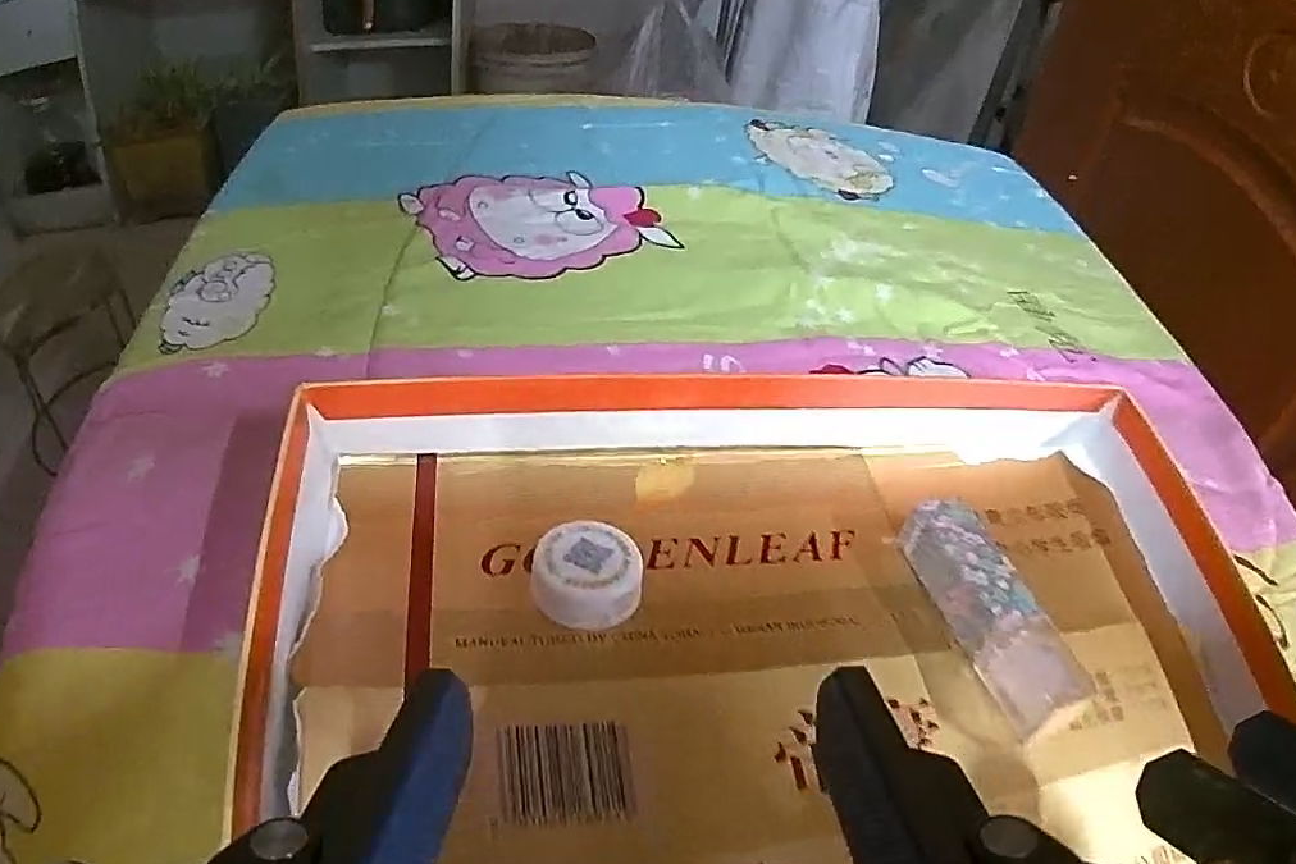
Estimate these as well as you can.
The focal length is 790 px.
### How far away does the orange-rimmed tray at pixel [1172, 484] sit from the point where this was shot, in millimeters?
Maybe 246 mm.

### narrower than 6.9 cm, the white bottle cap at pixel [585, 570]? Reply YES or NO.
YES

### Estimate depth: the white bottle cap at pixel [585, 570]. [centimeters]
20.8 cm from the camera.

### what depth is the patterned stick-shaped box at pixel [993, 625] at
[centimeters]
About 20.3 cm.

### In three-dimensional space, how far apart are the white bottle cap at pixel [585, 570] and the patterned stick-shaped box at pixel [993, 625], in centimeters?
~11.4 cm

